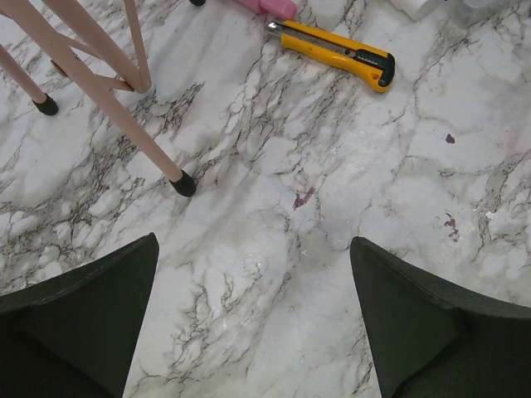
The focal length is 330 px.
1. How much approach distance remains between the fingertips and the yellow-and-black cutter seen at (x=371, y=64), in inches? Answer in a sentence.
The fingertips would draw level with the yellow-and-black cutter seen at (x=371, y=64) after a forward move of 8.6 in.
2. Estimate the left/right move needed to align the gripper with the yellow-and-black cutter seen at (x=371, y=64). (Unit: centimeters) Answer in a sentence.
Laterally, the yellow-and-black cutter seen at (x=371, y=64) lies away from the gripper tips by 10.5 cm right.
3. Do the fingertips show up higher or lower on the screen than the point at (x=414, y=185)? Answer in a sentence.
In the image, the fingertips appear lower than the point at (x=414, y=185).
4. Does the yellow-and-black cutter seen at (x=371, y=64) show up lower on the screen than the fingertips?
No.
